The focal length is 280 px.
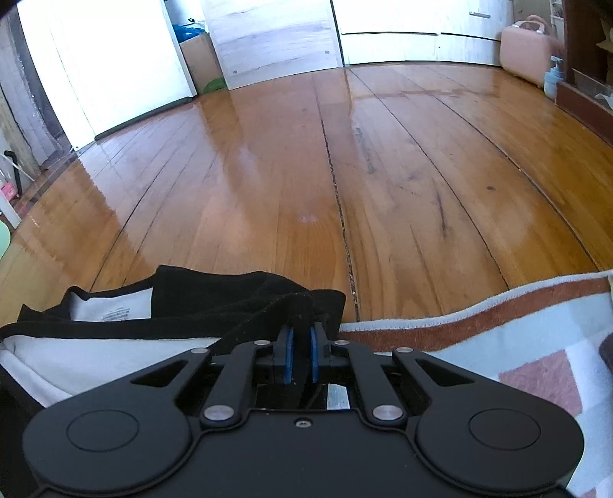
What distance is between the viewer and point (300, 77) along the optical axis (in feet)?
2.60

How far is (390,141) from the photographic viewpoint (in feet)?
1.22

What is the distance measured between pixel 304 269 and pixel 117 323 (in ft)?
0.61

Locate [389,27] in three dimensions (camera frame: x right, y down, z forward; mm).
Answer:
(302, -828, 695)

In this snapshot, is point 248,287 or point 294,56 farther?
point 294,56

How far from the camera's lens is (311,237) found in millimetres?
270

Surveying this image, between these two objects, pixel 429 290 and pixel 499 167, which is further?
pixel 499 167

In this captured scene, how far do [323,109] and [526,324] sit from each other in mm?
520

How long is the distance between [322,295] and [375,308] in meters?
0.04

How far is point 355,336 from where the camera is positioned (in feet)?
0.61

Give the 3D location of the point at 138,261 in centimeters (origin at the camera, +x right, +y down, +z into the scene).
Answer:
(-20.1, -0.8, 31.1)

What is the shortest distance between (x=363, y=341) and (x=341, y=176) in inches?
8.49

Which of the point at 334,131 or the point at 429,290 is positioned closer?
the point at 429,290

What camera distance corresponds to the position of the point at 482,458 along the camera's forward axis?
1.48 inches

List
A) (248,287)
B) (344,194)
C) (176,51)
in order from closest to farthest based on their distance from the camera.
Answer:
(248,287) < (344,194) < (176,51)

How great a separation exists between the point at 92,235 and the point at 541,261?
0.62 metres

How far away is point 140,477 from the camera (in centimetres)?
3.4

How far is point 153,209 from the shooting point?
39.0 cm

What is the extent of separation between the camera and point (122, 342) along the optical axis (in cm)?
21.9

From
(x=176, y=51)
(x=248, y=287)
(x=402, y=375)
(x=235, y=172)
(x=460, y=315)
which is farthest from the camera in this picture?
(x=176, y=51)

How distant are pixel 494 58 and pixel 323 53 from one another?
68.8 cm

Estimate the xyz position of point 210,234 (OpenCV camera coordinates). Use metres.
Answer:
(-0.102, -0.036, 0.308)

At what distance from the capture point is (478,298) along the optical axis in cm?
18.8
